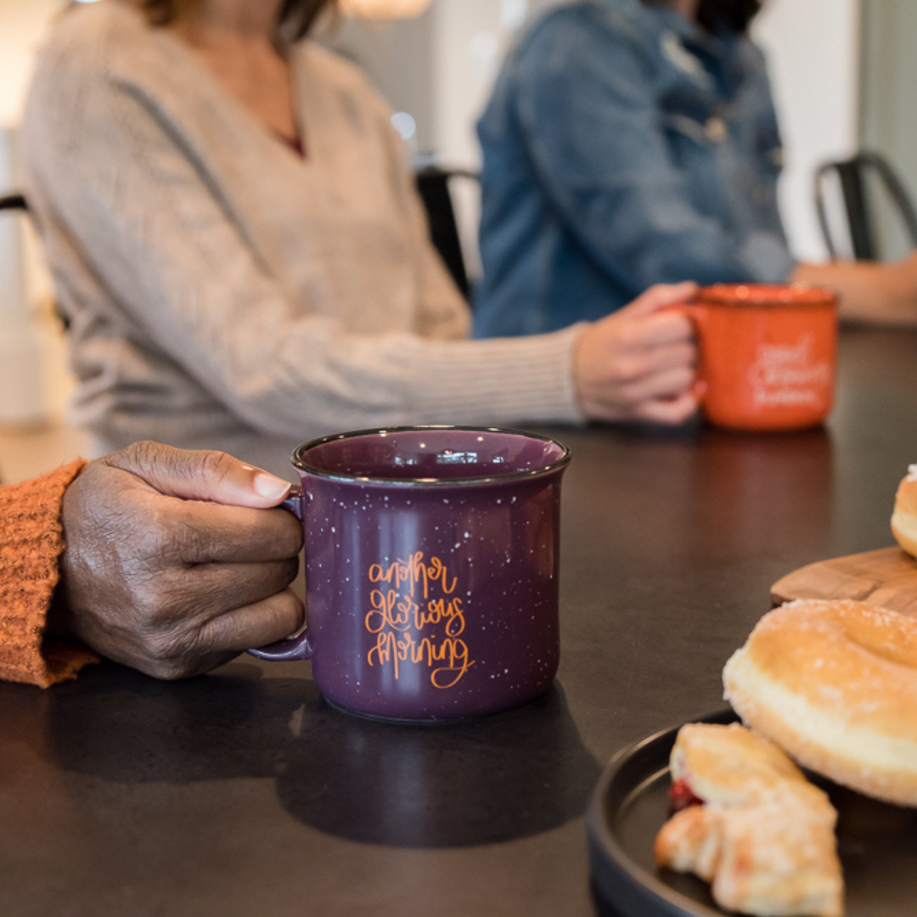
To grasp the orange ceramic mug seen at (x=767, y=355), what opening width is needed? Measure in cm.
9.5 centimetres.
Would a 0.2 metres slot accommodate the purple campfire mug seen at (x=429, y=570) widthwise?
Yes.
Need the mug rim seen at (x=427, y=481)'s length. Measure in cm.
9.3 centimetres.
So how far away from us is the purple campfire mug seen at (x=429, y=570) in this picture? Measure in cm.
52.4 centimetres.
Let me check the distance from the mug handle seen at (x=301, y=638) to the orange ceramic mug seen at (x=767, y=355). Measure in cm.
50.4 centimetres.
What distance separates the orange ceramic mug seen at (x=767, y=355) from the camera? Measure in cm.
99.0 centimetres.
